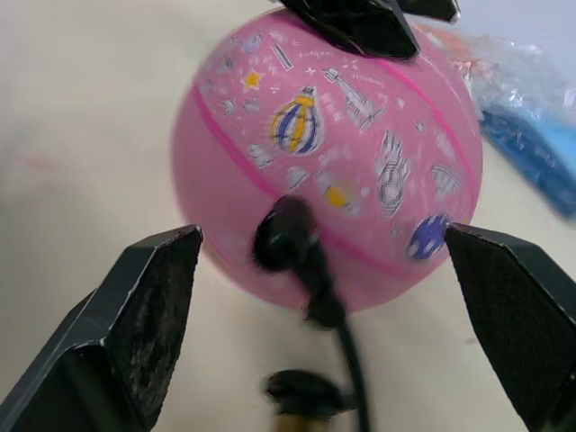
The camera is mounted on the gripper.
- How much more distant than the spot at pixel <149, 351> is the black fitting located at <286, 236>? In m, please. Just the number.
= 0.049
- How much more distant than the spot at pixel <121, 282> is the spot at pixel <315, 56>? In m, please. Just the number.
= 0.083
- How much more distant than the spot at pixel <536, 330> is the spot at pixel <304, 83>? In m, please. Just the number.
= 0.078
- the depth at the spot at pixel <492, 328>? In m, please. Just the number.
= 0.079
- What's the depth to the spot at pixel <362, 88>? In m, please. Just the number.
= 0.145
